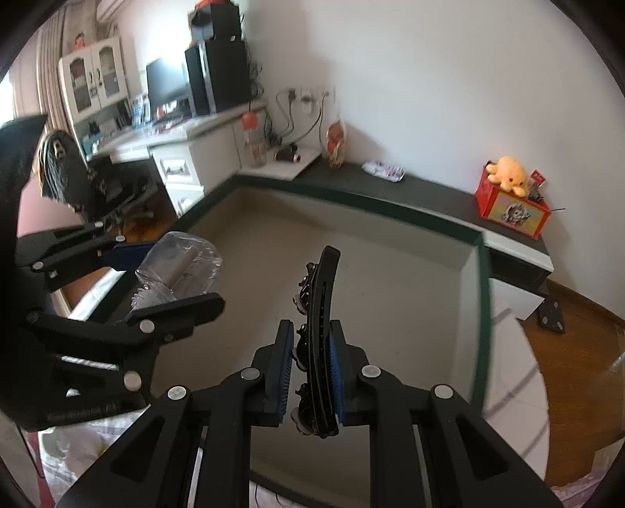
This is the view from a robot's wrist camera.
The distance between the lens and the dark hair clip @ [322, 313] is 0.112 m.
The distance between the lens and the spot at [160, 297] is 0.106 m.
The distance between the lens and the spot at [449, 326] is 0.176 m.
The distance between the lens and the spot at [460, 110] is 0.687 m.
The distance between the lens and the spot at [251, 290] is 0.211 m.
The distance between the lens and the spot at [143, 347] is 0.076 m.
